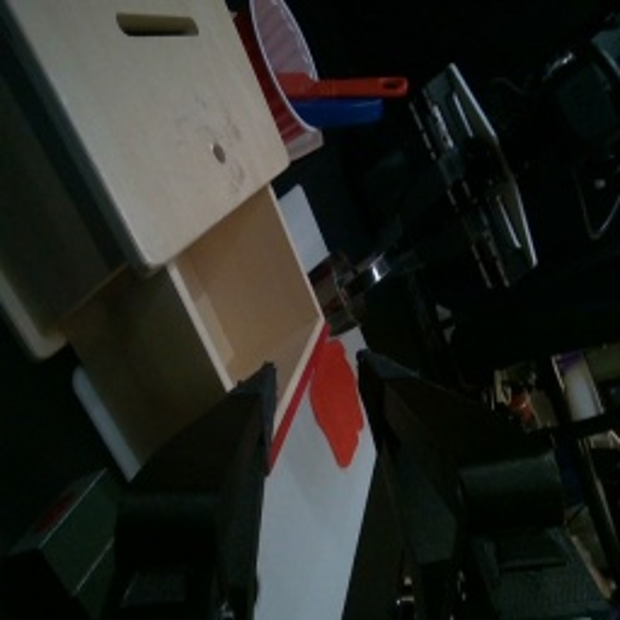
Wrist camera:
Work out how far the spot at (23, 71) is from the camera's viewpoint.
Roughly 5.2 inches.
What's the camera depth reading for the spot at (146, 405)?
Roughly 7.7 inches.
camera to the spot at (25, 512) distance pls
Roughly 6.6 inches.
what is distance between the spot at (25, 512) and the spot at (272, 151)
Roughly 7.4 inches.
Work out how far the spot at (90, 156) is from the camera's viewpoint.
Roughly 5.2 inches.
